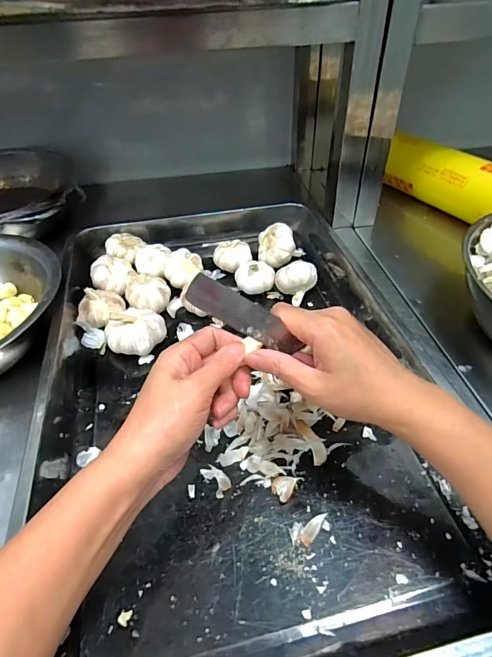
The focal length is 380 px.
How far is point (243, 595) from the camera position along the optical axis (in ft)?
0.966

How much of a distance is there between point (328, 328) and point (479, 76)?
153.5 cm

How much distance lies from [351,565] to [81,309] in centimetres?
40.4

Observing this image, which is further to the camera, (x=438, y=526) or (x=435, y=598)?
(x=438, y=526)

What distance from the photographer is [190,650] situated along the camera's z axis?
0.270m

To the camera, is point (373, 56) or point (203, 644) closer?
point (203, 644)

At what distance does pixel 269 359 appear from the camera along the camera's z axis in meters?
0.294

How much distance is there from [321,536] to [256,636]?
3.42 inches

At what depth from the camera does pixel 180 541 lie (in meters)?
0.323

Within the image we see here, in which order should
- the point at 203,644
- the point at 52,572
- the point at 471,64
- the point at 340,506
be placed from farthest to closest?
1. the point at 471,64
2. the point at 340,506
3. the point at 203,644
4. the point at 52,572

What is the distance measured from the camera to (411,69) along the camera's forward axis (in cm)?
145.9

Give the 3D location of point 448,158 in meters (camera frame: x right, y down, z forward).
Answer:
(0.354, -0.296, 0.670)

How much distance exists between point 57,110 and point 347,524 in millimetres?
1210

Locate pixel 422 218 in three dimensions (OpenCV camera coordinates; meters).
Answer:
(0.338, -0.211, 0.735)

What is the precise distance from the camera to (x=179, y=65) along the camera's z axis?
3.773 feet

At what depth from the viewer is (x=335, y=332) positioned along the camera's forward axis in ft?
0.894

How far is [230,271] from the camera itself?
0.565m

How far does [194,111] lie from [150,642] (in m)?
1.260

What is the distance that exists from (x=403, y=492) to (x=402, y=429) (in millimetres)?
113

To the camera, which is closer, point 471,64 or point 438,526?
point 438,526

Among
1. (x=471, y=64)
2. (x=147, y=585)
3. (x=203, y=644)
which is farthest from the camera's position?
(x=471, y=64)

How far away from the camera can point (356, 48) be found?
0.506 m

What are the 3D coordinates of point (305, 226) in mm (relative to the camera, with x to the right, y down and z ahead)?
(100, -172, 648)
